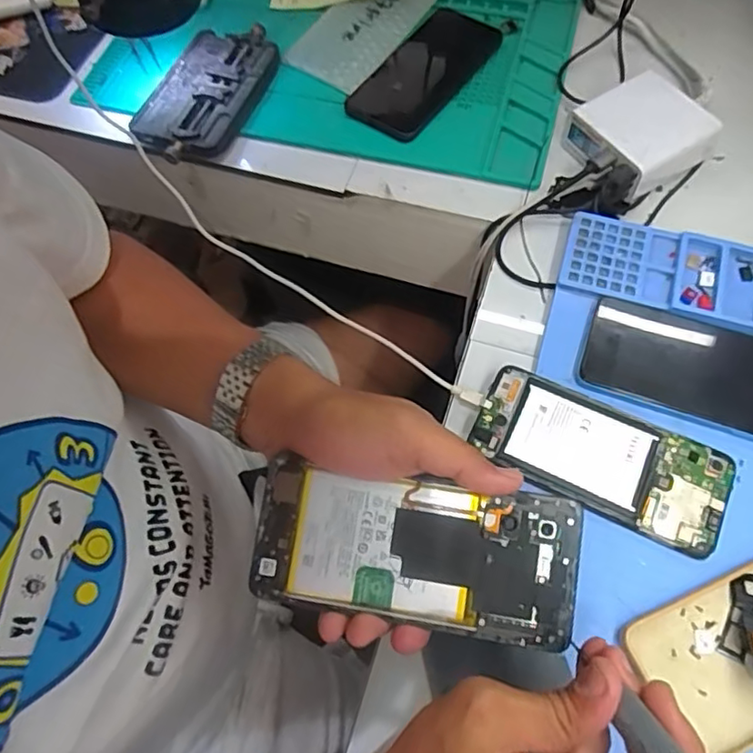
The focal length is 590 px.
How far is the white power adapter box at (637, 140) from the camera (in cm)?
49.4
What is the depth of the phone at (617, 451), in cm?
39.1
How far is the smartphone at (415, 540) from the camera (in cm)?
30.8
